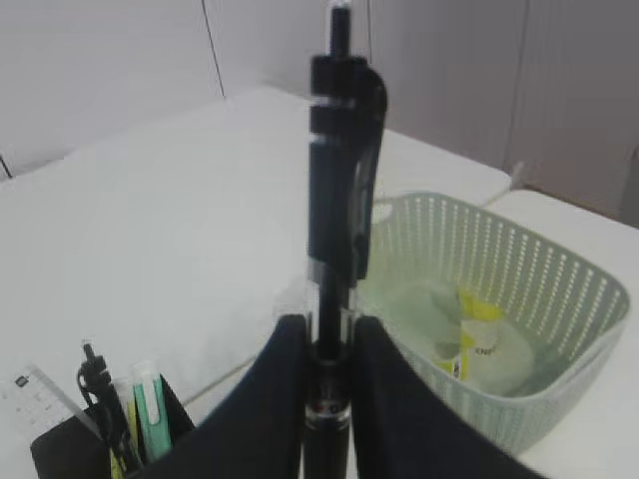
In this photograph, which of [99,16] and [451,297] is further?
[99,16]

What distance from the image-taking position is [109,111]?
2.773 feet

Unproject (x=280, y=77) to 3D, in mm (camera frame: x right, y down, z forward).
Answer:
(-83, -301, 1017)

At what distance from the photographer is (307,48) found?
3.356 feet

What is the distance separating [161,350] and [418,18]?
1.022 meters

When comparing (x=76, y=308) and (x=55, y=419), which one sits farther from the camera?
(x=76, y=308)

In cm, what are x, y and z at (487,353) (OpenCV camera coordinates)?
(13.3, 10.4, 39.3)

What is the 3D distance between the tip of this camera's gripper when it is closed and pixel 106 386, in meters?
0.200

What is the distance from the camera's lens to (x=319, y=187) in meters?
0.100

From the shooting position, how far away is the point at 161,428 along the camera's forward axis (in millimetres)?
283

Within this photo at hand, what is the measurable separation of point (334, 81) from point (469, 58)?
55.38 inches

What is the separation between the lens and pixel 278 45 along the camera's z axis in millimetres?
980

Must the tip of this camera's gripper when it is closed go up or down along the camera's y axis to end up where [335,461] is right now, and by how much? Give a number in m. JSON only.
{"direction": "down", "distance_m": 0.023}

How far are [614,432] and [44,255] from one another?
595mm

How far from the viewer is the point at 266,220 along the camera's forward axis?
60.6 cm

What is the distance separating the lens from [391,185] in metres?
0.644

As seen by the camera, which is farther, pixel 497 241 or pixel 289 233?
pixel 289 233

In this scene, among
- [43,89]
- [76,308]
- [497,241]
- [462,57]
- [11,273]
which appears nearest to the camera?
[497,241]

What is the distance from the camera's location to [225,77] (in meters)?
0.944

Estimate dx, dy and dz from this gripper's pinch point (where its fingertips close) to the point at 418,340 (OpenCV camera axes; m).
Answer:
(0.083, 0.070, 0.304)

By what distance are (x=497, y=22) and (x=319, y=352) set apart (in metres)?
1.478

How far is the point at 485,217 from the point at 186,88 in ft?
2.206

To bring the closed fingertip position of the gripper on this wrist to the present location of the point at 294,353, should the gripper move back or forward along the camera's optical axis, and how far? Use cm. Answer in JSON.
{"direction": "back", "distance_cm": 2.3}

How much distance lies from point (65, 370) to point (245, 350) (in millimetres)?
160

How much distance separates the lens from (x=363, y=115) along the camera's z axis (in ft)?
0.318

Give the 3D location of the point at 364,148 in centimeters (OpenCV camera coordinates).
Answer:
(0.9, -1.5, 9.9)

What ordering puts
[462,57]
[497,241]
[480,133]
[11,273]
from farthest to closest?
1. [480,133]
2. [462,57]
3. [11,273]
4. [497,241]
